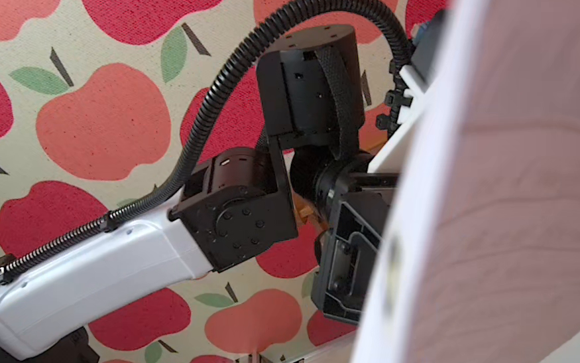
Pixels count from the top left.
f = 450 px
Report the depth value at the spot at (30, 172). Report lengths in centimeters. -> 67.2
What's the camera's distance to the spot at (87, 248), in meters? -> 0.312
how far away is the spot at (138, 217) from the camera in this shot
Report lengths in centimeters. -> 31.2
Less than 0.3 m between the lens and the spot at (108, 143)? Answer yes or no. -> no
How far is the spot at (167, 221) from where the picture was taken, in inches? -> 11.7
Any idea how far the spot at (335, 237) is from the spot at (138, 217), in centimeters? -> 14.7
